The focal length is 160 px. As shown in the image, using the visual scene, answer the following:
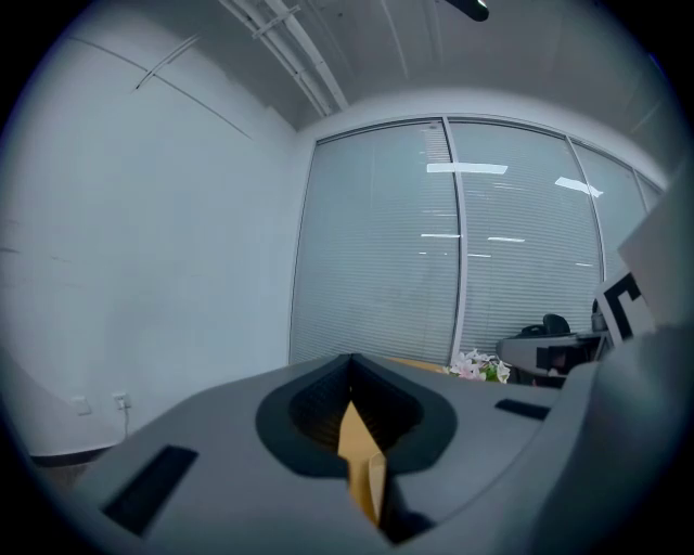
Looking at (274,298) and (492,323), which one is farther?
(274,298)

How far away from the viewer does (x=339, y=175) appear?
1.049 meters

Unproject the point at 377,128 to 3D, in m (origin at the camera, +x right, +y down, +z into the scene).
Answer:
(0.221, -1.129, 0.973)

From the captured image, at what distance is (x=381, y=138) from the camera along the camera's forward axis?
3.160 feet

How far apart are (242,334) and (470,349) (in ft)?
4.331

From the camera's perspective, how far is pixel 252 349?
0.962m

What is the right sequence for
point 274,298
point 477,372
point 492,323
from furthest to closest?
1. point 274,298
2. point 492,323
3. point 477,372

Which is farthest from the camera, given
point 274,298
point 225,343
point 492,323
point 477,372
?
point 274,298

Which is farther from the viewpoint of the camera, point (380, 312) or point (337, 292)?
point (337, 292)

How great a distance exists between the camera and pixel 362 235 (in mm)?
956

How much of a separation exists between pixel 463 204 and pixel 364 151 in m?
0.763

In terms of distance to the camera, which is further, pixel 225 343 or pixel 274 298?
pixel 274 298

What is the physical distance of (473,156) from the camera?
72.5 centimetres

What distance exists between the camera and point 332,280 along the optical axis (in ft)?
3.283

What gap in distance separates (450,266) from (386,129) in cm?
108.7

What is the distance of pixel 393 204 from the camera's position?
90.4cm

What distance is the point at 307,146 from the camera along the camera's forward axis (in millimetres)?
1168

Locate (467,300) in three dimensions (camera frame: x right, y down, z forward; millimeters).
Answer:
(603, 119, 718)

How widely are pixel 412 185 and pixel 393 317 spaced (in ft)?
2.552

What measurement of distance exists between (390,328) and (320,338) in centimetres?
44.7

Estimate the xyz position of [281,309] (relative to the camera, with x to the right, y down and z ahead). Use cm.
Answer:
(-46.5, 22.3, 107.4)

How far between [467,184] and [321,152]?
1.100m

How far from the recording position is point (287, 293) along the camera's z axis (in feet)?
3.537
